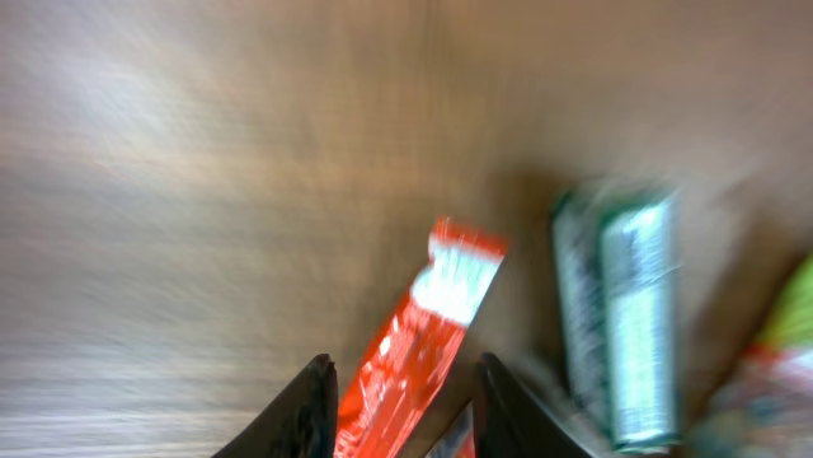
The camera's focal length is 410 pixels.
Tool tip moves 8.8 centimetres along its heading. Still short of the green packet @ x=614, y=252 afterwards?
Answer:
No.
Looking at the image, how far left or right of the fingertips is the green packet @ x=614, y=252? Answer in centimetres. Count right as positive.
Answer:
7
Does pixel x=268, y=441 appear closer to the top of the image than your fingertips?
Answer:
No.
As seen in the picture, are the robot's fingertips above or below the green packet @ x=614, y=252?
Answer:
Below.
